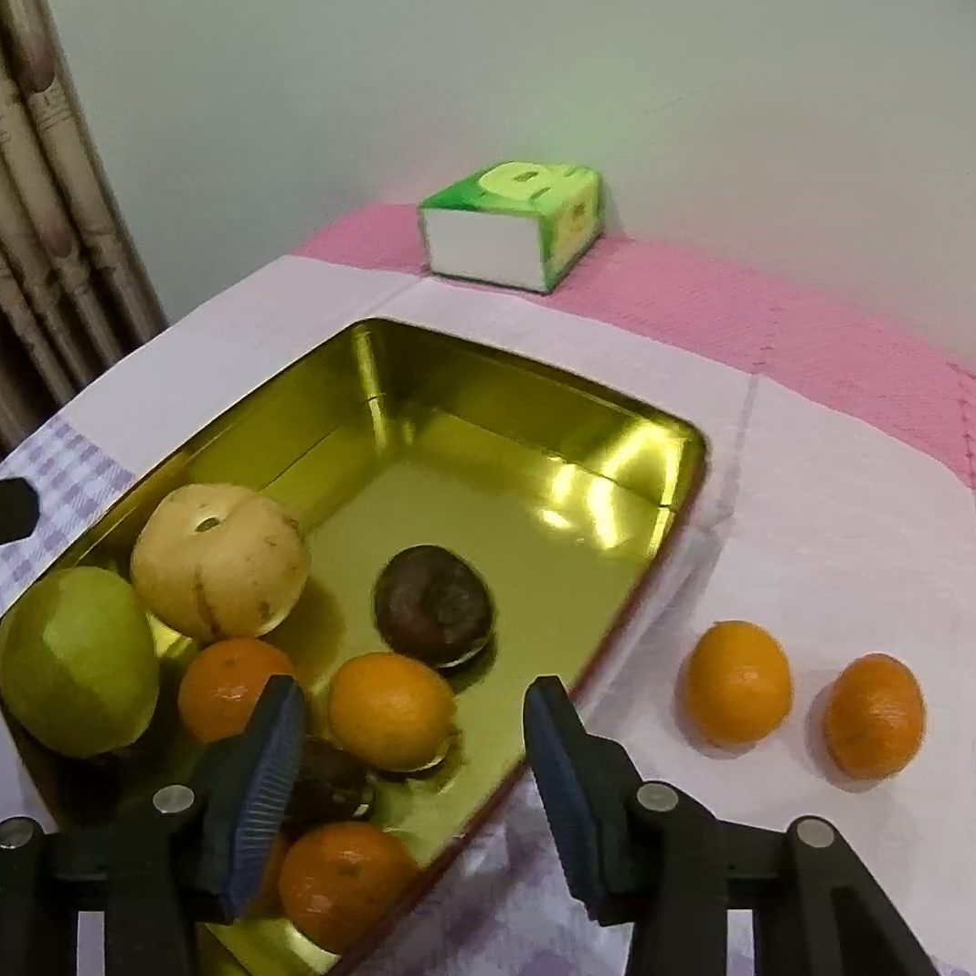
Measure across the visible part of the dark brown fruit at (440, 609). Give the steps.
True size ~ 4.3 cm
Edge pixels: (377, 579), (493, 636)
Apparent size = sqrt((493 - 377)**2 + (636 - 579)**2) = 129 px
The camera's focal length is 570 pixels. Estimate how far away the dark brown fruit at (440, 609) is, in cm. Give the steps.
Distance = focal length * true size / apparent size = 570 * 4.3 / 129 = 19.0 cm
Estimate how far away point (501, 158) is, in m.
0.401
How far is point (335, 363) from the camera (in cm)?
25.8
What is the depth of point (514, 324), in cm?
32.5
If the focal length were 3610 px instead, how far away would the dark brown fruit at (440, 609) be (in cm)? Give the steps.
Distance = focal length * true size / apparent size = 3610 * 4.3 / 129 = 120.3 cm
